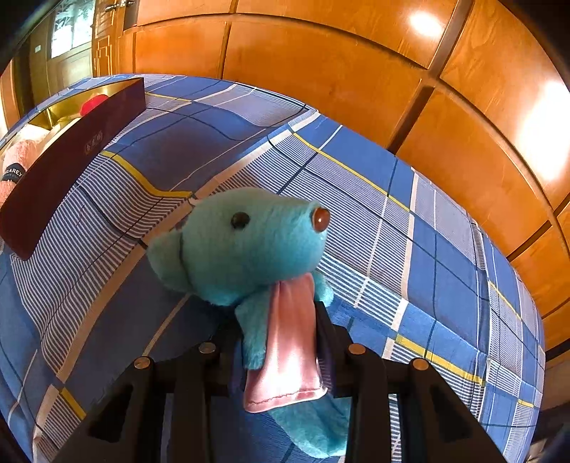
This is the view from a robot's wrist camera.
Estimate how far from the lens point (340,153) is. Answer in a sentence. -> Point (340,153) lies at roughly 244 mm from the camera.
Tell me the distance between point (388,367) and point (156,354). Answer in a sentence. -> The estimated distance from point (156,354) to point (388,367) is 112 mm.
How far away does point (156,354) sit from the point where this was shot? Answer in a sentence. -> In camera coordinates, point (156,354) has a depth of 94 mm.
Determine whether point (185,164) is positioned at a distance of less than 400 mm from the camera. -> Yes.
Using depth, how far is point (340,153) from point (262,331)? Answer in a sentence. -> The distance from point (340,153) to point (262,331) is 235 mm.
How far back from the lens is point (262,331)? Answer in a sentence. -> The z-distance from the camera to point (262,331) is 83 mm.
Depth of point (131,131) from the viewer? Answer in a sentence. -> The distance between the lens and point (131,131) is 189 mm.
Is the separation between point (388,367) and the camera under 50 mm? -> No.
